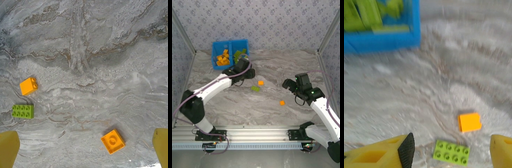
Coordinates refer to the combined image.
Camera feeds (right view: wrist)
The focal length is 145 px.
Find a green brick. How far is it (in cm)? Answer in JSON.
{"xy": [451, 152], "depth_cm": 25.4}
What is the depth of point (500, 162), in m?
0.074
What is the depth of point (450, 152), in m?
0.254
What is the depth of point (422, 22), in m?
0.324
